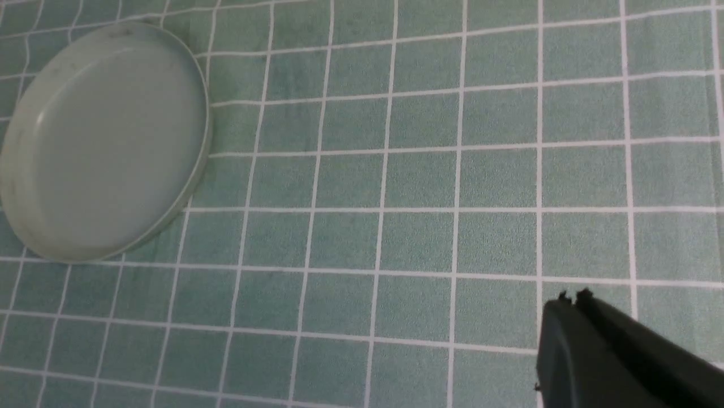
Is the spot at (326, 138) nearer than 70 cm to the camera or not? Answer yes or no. yes
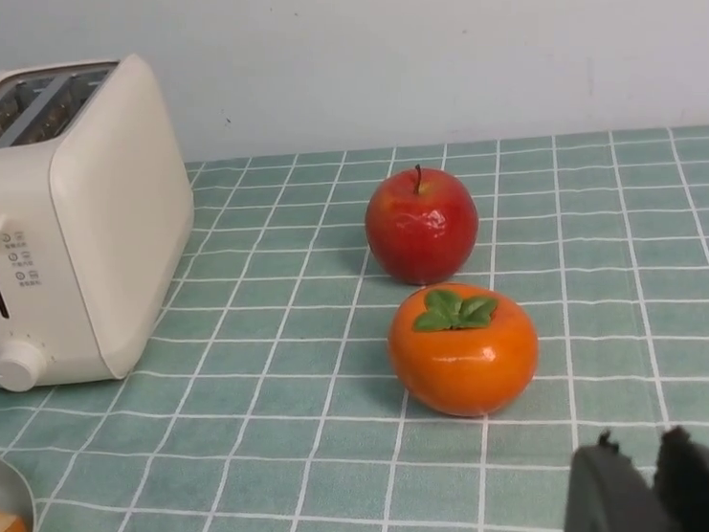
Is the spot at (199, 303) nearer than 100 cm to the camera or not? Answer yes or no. yes
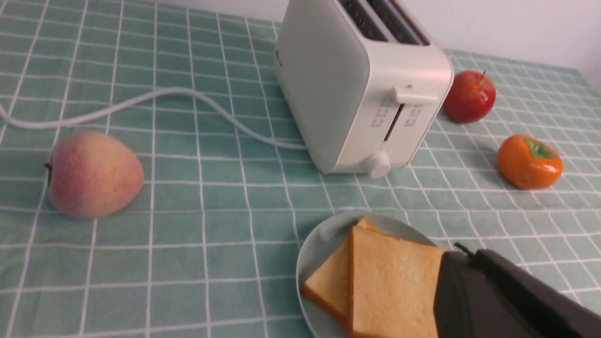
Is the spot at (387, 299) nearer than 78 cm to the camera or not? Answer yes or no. yes
